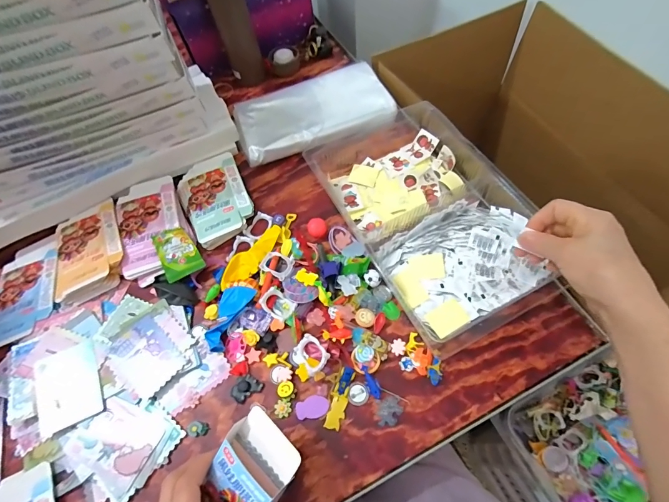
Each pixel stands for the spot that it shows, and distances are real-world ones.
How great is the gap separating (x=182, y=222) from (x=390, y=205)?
300 mm

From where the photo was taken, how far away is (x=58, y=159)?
1.558 ft

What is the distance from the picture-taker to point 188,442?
1.263ft

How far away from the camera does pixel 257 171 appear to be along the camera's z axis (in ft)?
1.85

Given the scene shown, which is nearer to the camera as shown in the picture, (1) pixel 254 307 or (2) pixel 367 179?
(1) pixel 254 307

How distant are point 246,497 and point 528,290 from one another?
347mm

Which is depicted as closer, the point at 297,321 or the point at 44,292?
the point at 297,321

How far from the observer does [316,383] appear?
0.40 meters

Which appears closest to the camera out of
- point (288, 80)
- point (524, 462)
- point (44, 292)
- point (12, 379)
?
point (12, 379)

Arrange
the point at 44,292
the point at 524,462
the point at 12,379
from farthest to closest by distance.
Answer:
the point at 524,462
the point at 44,292
the point at 12,379

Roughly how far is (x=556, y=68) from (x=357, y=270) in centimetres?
62.3

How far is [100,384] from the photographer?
0.41 meters

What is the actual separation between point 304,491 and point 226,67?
2.316 feet

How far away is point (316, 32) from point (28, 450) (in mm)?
794

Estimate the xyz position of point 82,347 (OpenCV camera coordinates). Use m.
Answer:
(-0.304, 0.116, 0.429)

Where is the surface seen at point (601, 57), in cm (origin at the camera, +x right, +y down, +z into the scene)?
(47.9, -34.8, 63.9)

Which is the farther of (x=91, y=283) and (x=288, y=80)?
(x=288, y=80)

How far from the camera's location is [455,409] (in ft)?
1.25

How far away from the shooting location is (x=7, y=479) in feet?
1.24

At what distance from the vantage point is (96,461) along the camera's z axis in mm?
375

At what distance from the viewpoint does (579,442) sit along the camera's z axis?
1.888 ft

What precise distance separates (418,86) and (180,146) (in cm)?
50.8

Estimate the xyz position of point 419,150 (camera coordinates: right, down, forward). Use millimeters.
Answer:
(130, -154, 546)
